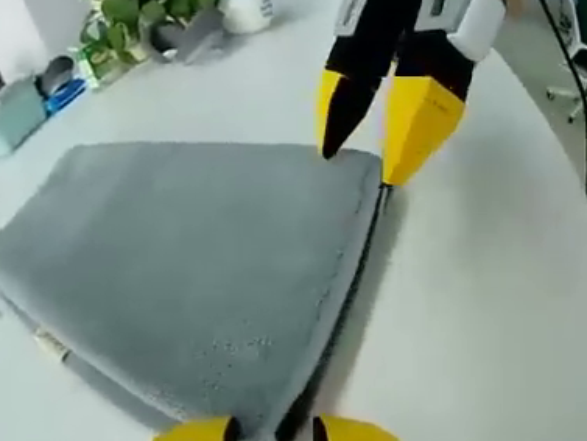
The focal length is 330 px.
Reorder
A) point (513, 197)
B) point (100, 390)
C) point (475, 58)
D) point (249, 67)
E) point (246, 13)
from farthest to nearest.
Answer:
point (246, 13) → point (249, 67) → point (513, 197) → point (100, 390) → point (475, 58)

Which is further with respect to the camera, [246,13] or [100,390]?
[246,13]

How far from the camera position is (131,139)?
1.089 feet

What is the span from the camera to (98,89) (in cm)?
56.5

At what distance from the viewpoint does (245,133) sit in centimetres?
27.8

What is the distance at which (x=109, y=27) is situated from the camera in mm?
478

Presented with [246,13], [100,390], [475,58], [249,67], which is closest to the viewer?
[475,58]

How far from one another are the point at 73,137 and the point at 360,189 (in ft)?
1.460

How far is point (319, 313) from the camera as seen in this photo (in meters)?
0.135

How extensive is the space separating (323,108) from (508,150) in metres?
0.155

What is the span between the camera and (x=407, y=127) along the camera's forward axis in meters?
0.124

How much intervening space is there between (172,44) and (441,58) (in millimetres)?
564

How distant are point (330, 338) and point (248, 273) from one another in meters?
0.051

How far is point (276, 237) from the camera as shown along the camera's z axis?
6.60 inches

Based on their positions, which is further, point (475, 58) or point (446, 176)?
point (446, 176)

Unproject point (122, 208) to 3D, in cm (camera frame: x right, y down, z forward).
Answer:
(-12.1, -1.2, 21.3)

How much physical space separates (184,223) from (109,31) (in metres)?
0.552

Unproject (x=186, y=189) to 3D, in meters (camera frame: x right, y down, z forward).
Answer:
(-0.070, -0.022, 0.209)

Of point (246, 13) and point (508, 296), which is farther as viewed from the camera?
point (246, 13)

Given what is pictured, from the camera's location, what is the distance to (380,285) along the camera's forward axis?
0.153m

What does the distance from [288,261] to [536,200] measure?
0.551 feet

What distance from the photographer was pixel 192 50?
1.554 feet

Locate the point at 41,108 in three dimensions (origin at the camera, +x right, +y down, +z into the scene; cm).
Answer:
(-56.3, -28.1, 55.7)
